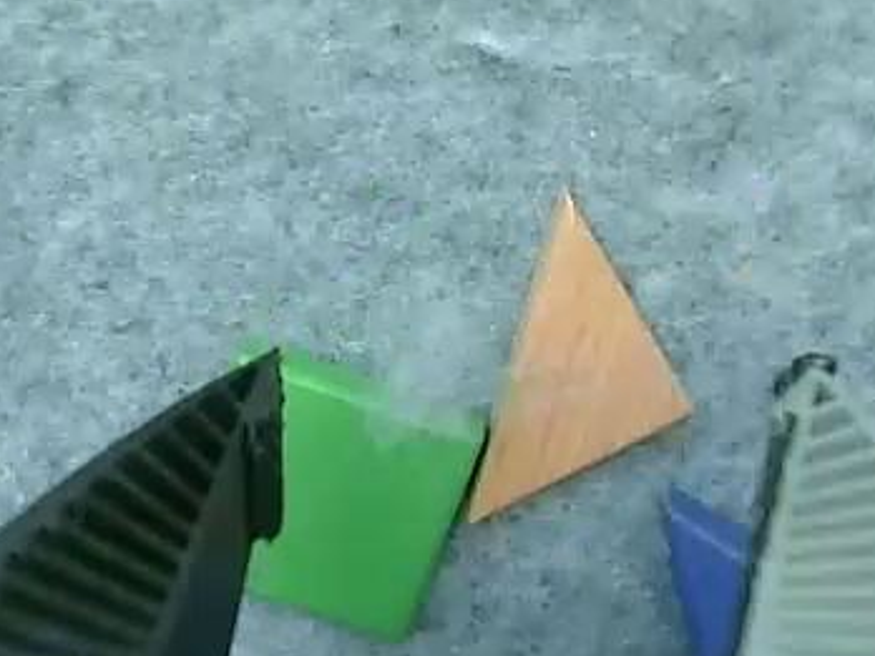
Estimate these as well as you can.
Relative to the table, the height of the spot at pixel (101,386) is 0.0 cm.
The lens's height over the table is 14.9 cm.
